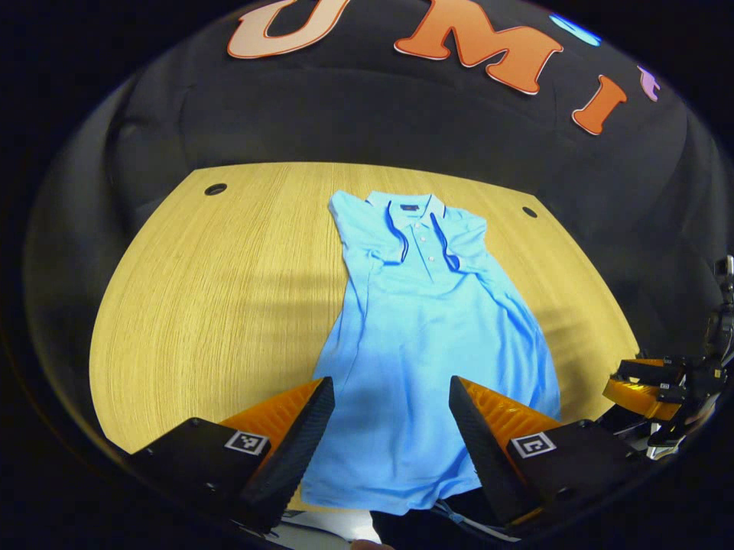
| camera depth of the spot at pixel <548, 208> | 67 cm |
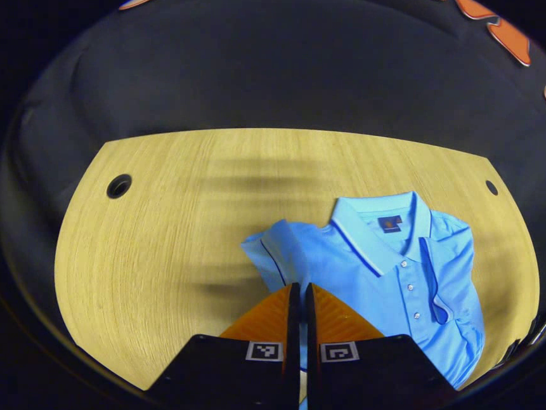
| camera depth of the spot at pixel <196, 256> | 23 cm |
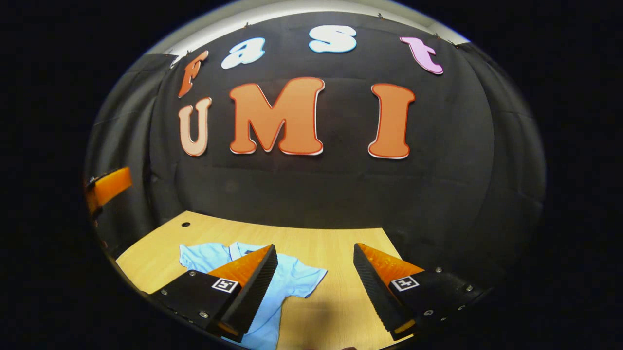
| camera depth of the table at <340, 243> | 55 cm |
